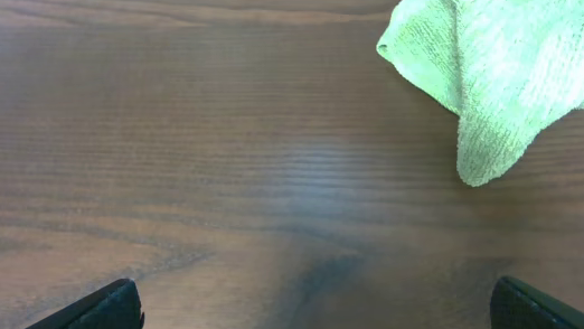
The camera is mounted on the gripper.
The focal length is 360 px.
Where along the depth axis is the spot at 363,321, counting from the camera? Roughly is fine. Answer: Approximately 17 cm.
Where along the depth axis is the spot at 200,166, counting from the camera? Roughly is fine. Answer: Approximately 22 cm.
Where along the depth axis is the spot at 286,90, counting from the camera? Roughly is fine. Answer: Approximately 25 cm.
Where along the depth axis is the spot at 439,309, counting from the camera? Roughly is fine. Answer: Approximately 17 cm.
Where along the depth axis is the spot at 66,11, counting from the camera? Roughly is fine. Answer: Approximately 31 cm.
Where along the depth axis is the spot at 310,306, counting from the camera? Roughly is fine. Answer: Approximately 18 cm.
